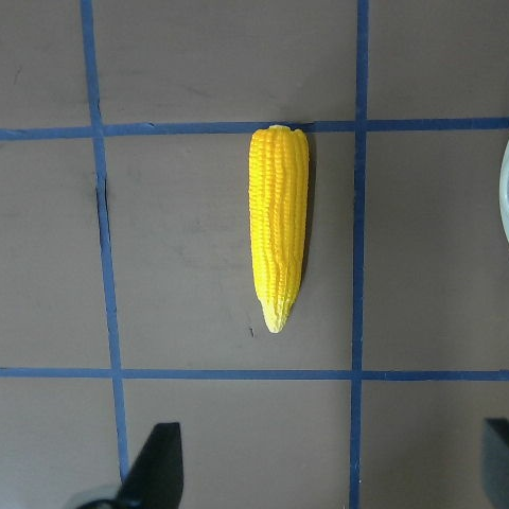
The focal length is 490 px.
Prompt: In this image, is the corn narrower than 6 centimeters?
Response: Yes.

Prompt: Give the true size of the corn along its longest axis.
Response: 18.2 centimeters.

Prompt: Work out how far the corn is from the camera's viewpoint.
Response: 40.1 centimeters.

